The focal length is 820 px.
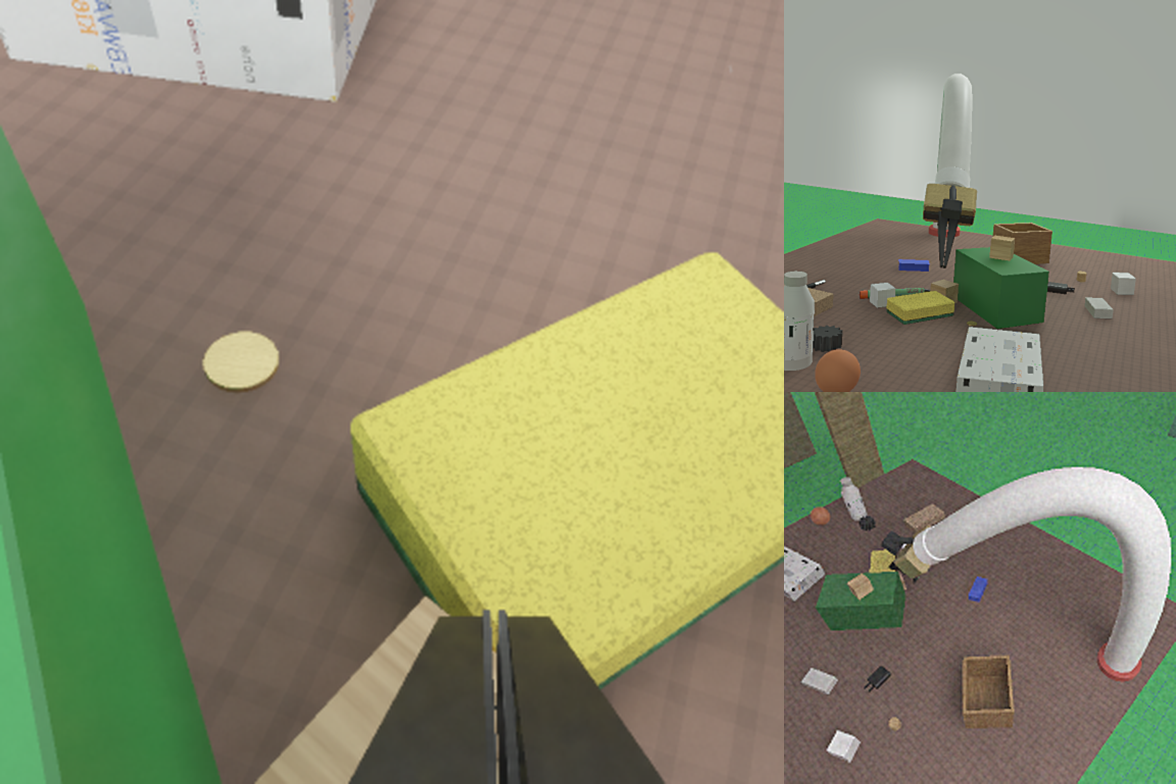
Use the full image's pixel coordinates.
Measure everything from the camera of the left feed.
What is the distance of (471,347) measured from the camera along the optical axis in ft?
0.697

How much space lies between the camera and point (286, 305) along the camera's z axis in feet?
0.729

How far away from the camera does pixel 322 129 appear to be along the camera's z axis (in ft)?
0.880

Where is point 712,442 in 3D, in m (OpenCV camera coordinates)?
(0.066, 0.010, 0.161)

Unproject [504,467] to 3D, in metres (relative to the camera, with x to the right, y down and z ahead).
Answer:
(0.022, 0.015, 0.159)

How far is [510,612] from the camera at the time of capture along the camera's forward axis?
0.463 feet

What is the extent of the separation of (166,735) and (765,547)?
0.352 ft

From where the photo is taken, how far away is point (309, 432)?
7.79 inches

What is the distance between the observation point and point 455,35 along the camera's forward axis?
302 millimetres

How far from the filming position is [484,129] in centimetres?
26.8

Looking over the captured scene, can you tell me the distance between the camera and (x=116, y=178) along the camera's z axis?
0.254 m
